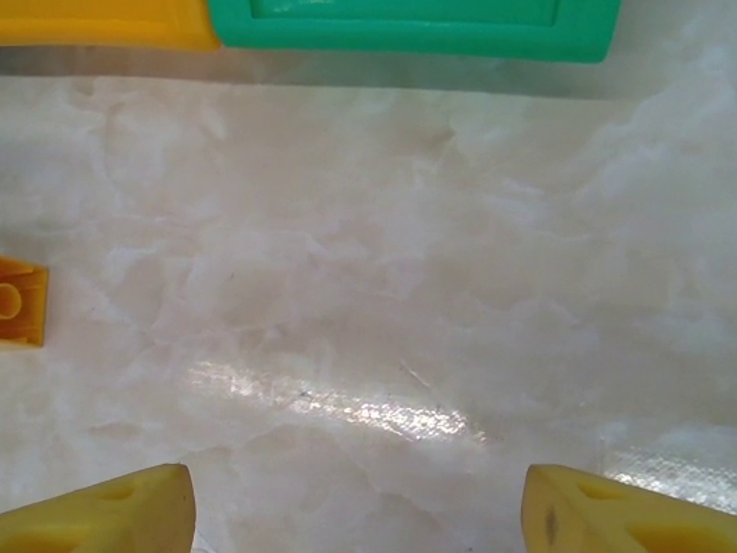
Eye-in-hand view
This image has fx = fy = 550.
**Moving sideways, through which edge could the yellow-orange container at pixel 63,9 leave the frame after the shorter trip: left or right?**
left

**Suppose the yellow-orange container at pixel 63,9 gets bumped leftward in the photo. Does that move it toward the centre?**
no

